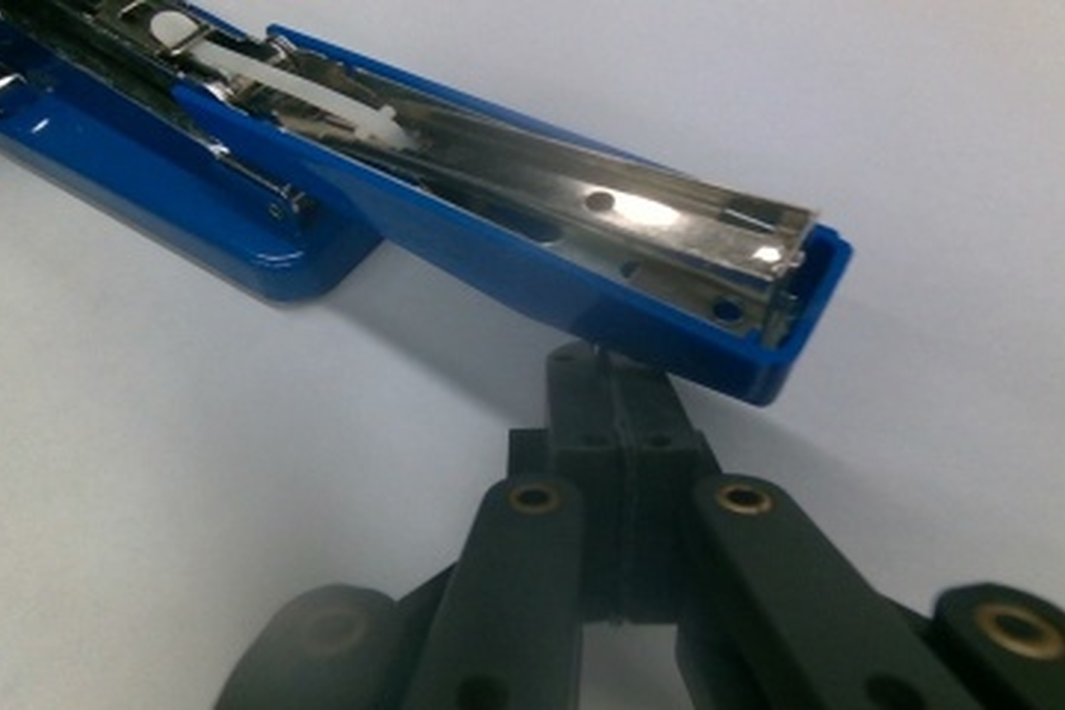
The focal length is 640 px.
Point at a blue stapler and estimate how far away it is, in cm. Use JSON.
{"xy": [276, 152], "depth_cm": 11.0}
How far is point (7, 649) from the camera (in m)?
0.094
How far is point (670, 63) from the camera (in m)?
0.167
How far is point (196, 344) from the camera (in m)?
0.122
